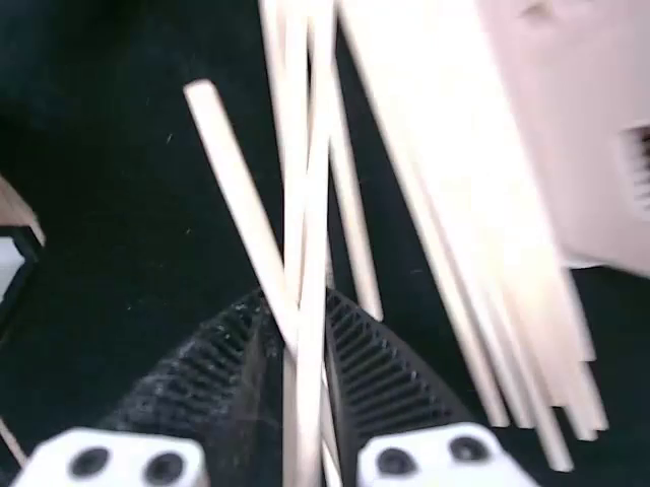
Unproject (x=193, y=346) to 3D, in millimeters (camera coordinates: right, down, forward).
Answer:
(-28, 24, 103)

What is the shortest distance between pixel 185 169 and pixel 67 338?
74 mm

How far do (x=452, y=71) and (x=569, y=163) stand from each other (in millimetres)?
48

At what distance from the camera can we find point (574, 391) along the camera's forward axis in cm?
17.0

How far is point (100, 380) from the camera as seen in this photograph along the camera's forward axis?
0.552 feet

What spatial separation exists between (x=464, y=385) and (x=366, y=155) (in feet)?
0.300

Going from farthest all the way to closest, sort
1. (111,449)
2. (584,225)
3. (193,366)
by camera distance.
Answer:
(584,225)
(193,366)
(111,449)

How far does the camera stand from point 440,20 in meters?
0.153

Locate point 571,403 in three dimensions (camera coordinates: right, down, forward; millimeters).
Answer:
(93, 62, 171)

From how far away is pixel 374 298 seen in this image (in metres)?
0.167

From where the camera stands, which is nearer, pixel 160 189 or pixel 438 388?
pixel 438 388

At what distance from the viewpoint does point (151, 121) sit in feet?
0.517

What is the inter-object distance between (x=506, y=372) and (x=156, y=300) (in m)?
0.129

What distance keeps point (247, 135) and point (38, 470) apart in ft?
0.376

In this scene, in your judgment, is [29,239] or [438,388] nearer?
[438,388]

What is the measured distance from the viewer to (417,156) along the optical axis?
0.525 ft

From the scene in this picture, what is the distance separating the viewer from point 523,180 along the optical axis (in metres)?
0.157

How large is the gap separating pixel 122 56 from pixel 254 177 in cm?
5.9

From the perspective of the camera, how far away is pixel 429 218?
0.531 ft

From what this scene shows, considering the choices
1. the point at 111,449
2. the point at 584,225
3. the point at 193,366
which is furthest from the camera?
the point at 584,225

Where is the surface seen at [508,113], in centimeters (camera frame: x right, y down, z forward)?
(6.4, -4.2, 15.7)

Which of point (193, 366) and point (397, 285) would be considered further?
point (397, 285)

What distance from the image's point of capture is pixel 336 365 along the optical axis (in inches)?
4.06
